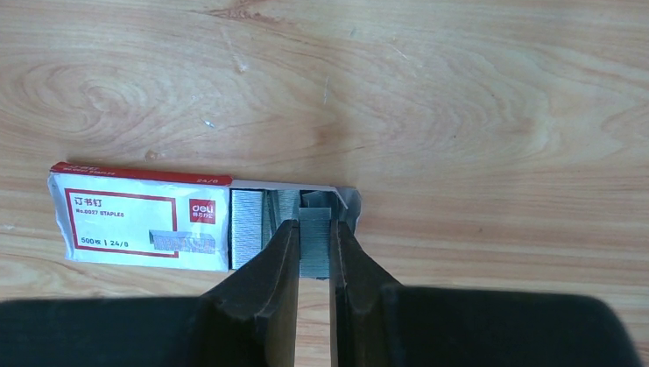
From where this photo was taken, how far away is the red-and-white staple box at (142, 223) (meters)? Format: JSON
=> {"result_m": 0.145}
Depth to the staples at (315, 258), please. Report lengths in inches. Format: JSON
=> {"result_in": 5.9}
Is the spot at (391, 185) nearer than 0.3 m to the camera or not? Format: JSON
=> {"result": true}
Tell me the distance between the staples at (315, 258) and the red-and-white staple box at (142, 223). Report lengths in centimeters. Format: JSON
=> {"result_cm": 7.0}
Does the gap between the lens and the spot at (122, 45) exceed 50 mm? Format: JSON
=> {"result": true}
